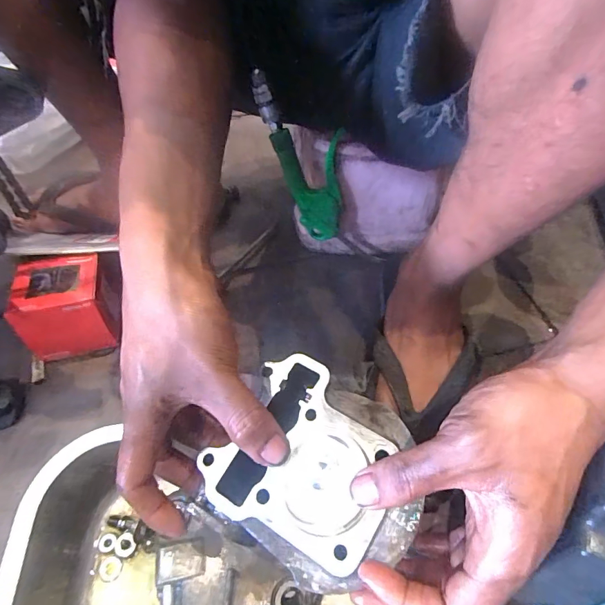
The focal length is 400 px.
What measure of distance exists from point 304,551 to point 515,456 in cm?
12.0

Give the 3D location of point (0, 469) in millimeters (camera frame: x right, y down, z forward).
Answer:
(-274, 152, 369)

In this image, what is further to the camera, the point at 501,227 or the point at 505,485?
the point at 501,227

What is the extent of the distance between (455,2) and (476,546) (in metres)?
0.295

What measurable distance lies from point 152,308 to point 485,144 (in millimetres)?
194

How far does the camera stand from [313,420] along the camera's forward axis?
243 mm

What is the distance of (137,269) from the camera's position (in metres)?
0.208

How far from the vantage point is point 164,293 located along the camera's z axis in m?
0.204

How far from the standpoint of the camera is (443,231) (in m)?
0.298

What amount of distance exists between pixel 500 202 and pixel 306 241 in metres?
0.329

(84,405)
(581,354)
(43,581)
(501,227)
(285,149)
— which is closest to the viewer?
(581,354)

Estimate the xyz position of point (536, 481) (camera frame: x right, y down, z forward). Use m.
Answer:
(0.098, 0.074, 0.163)

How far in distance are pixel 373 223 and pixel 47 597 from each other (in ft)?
1.538

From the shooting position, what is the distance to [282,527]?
21.9 centimetres

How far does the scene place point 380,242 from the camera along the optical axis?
0.530m

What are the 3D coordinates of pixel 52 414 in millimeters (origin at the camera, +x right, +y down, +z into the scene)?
(-244, 110, 396)

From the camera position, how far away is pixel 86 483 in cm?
31.2

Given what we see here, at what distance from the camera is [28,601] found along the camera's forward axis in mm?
258

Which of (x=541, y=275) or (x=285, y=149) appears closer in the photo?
(x=285, y=149)

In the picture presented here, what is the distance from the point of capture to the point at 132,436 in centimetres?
21.9

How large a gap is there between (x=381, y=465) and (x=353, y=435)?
4.8 cm

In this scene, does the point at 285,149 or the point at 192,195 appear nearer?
the point at 192,195

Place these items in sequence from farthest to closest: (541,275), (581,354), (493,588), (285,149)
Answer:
(541,275), (285,149), (581,354), (493,588)
